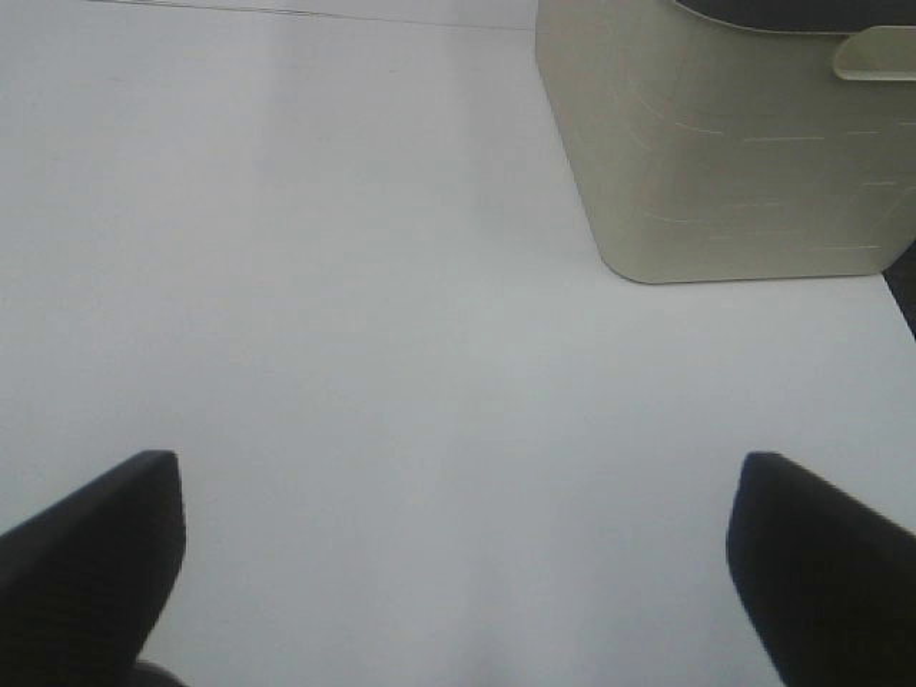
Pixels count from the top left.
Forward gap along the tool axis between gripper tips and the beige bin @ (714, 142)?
In the gripper's forward direction, the gap from the tips to the beige bin @ (714, 142) measures 0.278 m.
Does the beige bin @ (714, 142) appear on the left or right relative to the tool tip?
The side of the gripper that the beige bin @ (714, 142) is on is the right.
